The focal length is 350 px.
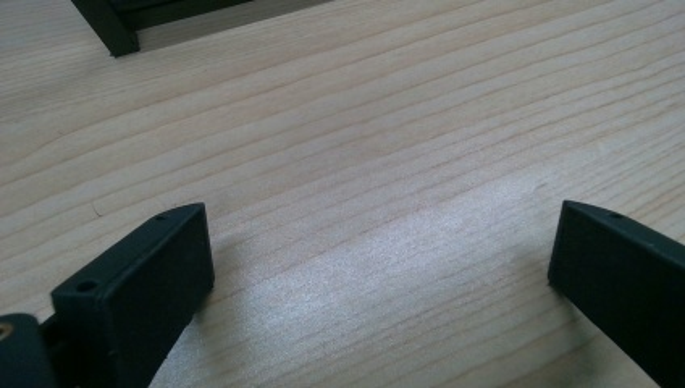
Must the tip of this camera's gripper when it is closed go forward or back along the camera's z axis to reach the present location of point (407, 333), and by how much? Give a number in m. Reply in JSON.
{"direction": "back", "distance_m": 0.019}

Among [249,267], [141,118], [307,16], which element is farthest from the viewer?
[307,16]

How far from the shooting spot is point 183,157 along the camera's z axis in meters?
0.118

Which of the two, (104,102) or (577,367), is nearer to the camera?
(577,367)

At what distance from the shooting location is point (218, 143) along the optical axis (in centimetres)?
12.0

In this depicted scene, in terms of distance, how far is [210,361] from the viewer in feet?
0.303

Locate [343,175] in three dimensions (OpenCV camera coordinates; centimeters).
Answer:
(0.0, -0.6, 11.5)

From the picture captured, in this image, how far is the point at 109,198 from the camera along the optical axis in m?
0.112

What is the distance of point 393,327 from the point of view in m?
0.095

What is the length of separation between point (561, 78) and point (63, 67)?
19.1cm

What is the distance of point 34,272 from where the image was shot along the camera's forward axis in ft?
0.335

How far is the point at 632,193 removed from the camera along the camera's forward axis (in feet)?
0.365

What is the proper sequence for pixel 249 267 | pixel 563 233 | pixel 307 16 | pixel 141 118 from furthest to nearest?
pixel 307 16 > pixel 141 118 > pixel 249 267 > pixel 563 233

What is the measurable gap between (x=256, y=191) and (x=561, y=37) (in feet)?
0.440

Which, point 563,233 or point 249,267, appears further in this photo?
point 249,267

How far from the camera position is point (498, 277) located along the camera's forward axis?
101 mm

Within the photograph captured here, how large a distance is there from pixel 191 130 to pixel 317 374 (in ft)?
0.293

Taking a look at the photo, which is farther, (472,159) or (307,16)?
(307,16)

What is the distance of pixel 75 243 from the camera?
0.347ft

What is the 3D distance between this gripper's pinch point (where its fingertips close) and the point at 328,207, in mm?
15

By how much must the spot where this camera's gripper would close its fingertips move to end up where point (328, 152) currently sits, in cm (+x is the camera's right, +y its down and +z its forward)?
(-1.4, -2.1, 0.5)

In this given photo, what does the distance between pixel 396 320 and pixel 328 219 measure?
3.5 centimetres

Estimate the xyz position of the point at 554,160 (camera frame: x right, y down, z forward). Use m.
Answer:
(0.071, -0.011, 0.117)

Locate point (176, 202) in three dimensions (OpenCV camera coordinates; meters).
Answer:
(-0.053, 0.003, 0.112)

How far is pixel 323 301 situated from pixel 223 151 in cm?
6.1

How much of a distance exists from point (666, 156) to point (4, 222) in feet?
0.707

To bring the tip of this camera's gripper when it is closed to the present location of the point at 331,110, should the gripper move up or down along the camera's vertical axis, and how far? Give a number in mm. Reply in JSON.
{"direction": "up", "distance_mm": 37}
